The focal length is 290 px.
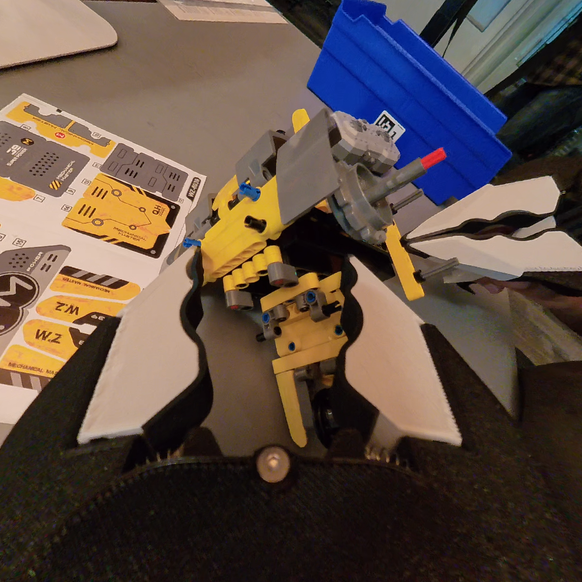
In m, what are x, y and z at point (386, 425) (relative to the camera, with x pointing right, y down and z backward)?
(0.021, 0.030, -0.066)

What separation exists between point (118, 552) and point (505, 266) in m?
0.206

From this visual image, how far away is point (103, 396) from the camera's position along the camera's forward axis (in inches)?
2.62

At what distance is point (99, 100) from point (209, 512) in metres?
0.283

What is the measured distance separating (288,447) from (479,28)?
7.304m

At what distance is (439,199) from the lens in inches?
16.97

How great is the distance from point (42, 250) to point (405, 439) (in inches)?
7.33

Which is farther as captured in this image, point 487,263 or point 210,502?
point 487,263

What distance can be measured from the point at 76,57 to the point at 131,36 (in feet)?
0.264

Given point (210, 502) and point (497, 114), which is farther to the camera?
point (497, 114)

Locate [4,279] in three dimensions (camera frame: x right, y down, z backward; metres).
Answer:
(-0.140, -0.006, -0.133)

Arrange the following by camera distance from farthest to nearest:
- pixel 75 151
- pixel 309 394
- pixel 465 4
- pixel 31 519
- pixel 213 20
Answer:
1. pixel 465 4
2. pixel 213 20
3. pixel 75 151
4. pixel 309 394
5. pixel 31 519

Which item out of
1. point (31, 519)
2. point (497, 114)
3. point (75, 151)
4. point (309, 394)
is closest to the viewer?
point (31, 519)

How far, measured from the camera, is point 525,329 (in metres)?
2.042

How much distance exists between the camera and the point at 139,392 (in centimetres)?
6.8

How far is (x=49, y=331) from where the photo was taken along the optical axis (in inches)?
5.24

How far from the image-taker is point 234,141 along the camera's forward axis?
273 millimetres

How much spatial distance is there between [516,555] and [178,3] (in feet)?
1.754

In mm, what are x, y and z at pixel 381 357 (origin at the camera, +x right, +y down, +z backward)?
(24, 18, -80)

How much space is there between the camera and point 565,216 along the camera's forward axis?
19.4cm

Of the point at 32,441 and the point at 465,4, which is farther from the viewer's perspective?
the point at 465,4

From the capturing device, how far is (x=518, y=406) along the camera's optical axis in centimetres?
29.6

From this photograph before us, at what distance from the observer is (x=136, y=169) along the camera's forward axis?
0.201 meters
